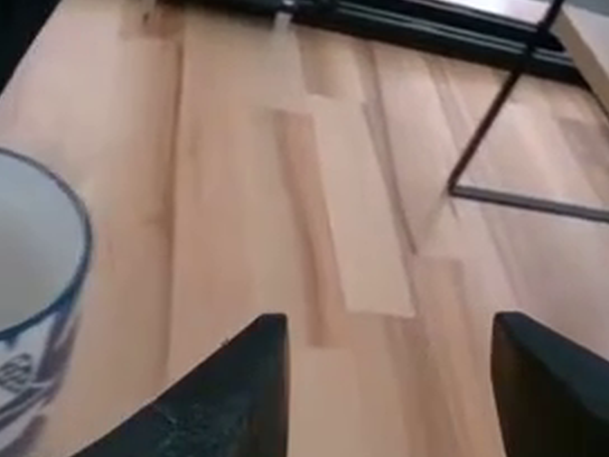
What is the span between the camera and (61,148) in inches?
16.52

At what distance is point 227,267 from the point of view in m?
0.391

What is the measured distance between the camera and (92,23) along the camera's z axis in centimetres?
52.2

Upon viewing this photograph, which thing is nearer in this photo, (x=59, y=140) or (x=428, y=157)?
(x=59, y=140)

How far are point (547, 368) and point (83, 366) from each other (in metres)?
0.272

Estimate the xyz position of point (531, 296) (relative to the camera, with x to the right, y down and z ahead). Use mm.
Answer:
(140, 42, 444)

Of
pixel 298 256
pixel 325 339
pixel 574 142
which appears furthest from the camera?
pixel 574 142

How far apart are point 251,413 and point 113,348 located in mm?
272

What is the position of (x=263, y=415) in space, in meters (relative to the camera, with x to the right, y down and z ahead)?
(-0.005, 0.021, 0.082)

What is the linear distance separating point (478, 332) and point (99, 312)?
8.03 inches

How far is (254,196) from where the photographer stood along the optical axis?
43.8 centimetres

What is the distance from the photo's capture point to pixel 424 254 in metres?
0.445

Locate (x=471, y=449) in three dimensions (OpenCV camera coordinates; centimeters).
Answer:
(8.0, 10.6, 34.9)

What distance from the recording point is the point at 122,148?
435 mm

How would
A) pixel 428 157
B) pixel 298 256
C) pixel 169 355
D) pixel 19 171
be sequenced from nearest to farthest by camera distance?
pixel 19 171
pixel 169 355
pixel 298 256
pixel 428 157

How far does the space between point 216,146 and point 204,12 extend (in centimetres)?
17.0

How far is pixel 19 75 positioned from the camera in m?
0.457

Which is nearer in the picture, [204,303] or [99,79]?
[204,303]

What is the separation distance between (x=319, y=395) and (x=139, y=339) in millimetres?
88

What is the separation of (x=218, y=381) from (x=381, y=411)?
282 millimetres

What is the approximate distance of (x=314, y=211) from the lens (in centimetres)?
44.4

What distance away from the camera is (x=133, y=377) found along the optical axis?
1.071 feet

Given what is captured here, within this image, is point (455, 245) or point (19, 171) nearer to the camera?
point (19, 171)
